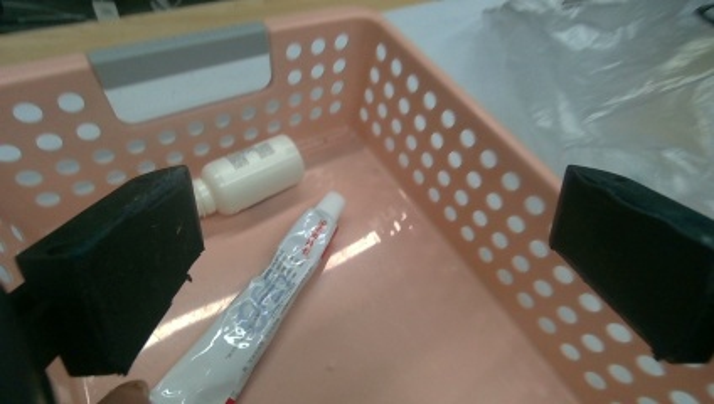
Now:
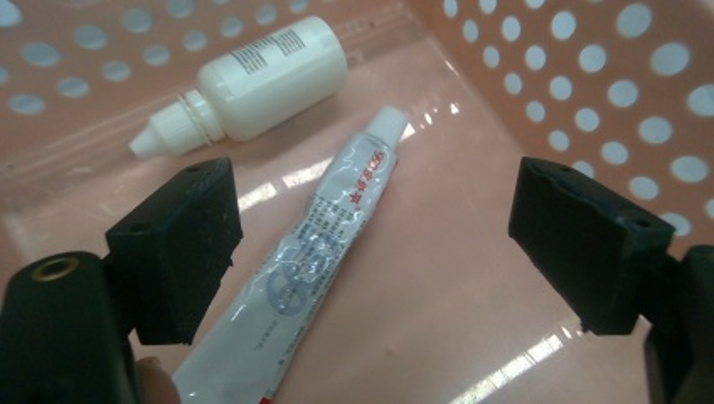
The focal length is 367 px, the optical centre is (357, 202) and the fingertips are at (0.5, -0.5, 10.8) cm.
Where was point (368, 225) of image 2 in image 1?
[316, 271]
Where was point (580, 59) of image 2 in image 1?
[449, 159]
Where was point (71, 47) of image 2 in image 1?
[123, 152]
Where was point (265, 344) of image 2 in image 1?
[233, 354]
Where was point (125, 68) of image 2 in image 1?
[152, 165]
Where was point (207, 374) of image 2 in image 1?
[187, 378]
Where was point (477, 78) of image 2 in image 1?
[397, 174]
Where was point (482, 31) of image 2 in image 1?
[396, 144]
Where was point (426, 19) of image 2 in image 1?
[363, 137]
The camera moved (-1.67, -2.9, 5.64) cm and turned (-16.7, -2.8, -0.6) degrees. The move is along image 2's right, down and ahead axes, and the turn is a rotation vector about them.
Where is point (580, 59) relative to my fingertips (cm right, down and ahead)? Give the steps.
Match in image 1: (449, 159)
Lens distortion: small
Without the rotation = (449, 159) rotated by (16.7, 2.8, 0.6) degrees = (478, 43)
Shift in x = 478 - 580 = -102 px
Pixels from centre = 478 - 357 = 121 px
Depth = (focal length · move right - pixels from centre · move ahead) / shift = (367 · (-1.67) - 121 · 5.64) / (-102) = (-612.89 - 682.44) / (-102) = -1295.33 / (-102) = 12.7 cm
Right of the camera = (x - centre x) · depth / focal length = (580 - 357) · 12.7 / 367 = 7.7 cm
Down from the camera = (y - centre y) · depth / focal length = (59 - 202) · 12.7 / 367 = -4.9 cm
Offset = (right, down, depth) - fingertips = (7.7, -4.9, 12.7) - (0.5, -0.5, 10.8) = (7.2, -4.4, 1.9) cm
Would closing now pinch that exact spot? no
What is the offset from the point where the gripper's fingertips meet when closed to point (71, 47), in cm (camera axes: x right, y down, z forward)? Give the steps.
Match in image 1: (123, 152)
Lens distortion: small
Without the rotation = (123, 152) rotated by (16.7, 2.8, 0.6) degrees = (130, 36)
Shift in x = 130 - 71 = 59 px
Pixels from centre = 130 - 357 = -227 px
Depth = (focal length · move right - pixels from centre · move ahead) / shift = (367 · (-1.67) - (-227) · 5.64) / 59 = (-612.89 - (-1280.28)) / 59 = 667.39 / 59 = 11.3 cm
Right of the camera = (x - centre x) · depth / focal length = (71 - 357) · 11.3 / 367 = -8.8 cm
Down from the camera = (y - centre y) · depth / focal length = (47 - 202) · 11.3 / 367 = -4.8 cm
Offset = (right, down, depth) - fingertips = (-8.8, -4.8, 11.3) - (0.5, -0.5, 10.8) = (-9.3, -4.3, 0.5) cm
Would closing now pinch that exact spot? no
